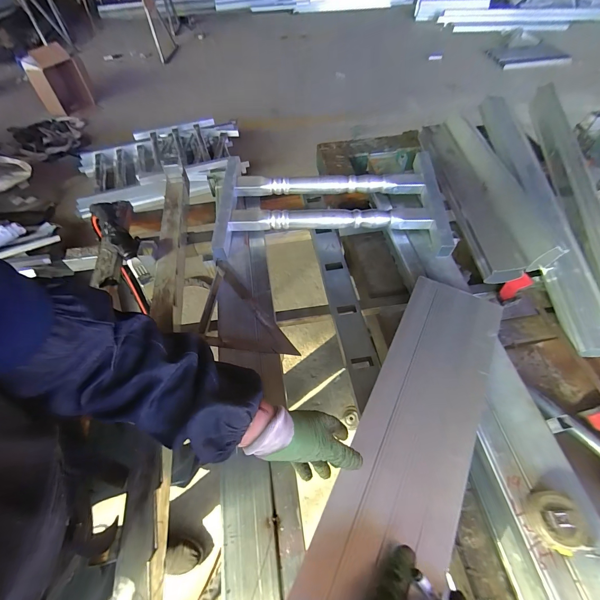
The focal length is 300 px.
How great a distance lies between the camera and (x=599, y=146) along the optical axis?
2.836 feet

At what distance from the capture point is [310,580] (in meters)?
0.379

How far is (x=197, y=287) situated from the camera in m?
1.616

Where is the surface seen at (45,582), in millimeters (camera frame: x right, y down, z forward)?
(-250, 278, 300)

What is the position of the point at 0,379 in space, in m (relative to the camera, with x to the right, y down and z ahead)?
(-0.252, 0.067, 0.256)

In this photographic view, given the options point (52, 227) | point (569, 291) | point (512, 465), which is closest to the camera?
point (512, 465)

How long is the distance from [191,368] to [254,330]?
241mm

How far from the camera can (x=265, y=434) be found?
0.382 m

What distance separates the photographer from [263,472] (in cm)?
47.5

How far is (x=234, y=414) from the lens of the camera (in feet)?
1.157

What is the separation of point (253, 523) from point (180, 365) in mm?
273

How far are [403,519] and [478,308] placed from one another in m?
0.372

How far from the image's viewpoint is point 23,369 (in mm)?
260

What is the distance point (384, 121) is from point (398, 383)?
83.30 inches

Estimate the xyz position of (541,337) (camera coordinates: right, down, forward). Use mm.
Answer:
(538, 85, 681)

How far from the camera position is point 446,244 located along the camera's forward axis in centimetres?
65.9

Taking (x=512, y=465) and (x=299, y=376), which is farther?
(x=299, y=376)

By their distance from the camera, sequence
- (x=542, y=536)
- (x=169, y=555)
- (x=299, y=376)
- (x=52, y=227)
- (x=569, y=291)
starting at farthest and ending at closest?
(x=52, y=227)
(x=299, y=376)
(x=169, y=555)
(x=569, y=291)
(x=542, y=536)

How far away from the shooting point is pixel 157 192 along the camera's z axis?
1.809 metres

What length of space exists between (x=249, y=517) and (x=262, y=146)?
2303mm

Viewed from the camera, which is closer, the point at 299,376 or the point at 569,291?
the point at 569,291

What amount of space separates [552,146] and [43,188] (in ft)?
8.901

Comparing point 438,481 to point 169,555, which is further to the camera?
point 169,555
